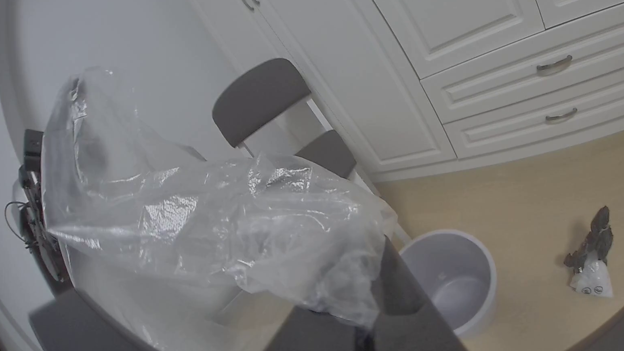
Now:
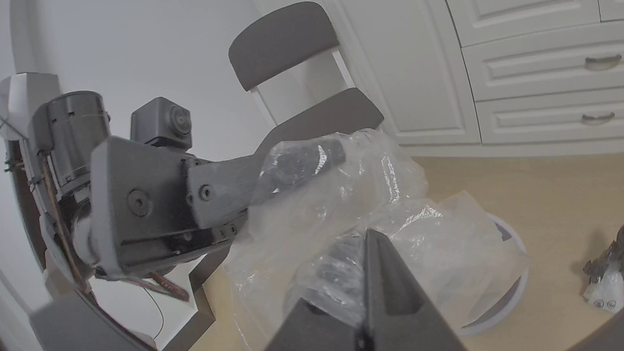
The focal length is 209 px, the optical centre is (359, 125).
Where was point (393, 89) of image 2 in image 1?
[367, 125]
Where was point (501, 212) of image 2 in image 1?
[485, 220]
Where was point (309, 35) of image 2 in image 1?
[282, 89]
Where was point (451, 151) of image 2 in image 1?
[432, 170]
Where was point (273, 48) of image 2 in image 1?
[251, 106]
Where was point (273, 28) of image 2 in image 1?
[249, 87]
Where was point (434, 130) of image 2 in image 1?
[412, 154]
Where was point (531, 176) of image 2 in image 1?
[508, 181]
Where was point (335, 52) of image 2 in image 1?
[309, 100]
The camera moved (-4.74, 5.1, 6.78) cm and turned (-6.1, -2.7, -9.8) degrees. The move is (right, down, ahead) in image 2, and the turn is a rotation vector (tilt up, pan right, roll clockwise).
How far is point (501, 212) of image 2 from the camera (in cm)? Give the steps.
Same point in image 1: (485, 220)
Lens distortion: too large to triangulate
Depth by eye: about 53.1 cm
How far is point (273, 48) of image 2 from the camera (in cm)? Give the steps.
Same point in image 1: (251, 106)
Lens distortion: too large to triangulate
Depth by eye: about 67.0 cm
